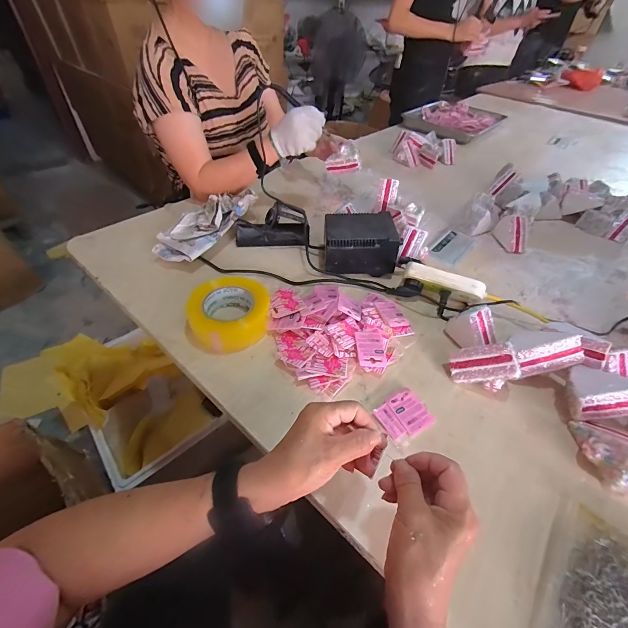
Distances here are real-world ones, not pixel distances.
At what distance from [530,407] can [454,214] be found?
1.967 feet

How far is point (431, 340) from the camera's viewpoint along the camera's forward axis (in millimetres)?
549

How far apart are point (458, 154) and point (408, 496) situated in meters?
1.336

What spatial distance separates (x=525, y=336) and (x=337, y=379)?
1.012ft

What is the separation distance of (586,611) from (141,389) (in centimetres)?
107.4

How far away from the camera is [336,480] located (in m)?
0.390

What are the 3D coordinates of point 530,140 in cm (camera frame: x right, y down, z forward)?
(103.4, -82.8, 150.9)

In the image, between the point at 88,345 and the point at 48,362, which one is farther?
the point at 48,362

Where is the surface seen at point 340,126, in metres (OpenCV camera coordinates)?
(0.148, -1.060, 1.787)

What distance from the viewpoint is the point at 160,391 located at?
1035 millimetres

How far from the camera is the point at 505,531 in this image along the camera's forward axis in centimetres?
35.7

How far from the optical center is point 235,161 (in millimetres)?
843

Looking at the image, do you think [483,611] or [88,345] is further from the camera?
[88,345]

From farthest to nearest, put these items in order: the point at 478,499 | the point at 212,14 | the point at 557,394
the point at 212,14 → the point at 557,394 → the point at 478,499

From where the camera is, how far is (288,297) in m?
0.584

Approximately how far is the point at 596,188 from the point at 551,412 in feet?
2.988

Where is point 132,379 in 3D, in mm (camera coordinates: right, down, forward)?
(-636, 230, 1108)

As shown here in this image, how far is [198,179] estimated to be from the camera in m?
0.808

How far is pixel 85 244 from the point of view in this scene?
685 mm

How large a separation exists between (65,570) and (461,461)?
416 mm

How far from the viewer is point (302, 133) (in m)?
0.733

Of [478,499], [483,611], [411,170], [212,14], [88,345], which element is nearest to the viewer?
[483,611]

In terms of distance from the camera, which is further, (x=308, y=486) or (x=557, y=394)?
(x=557, y=394)
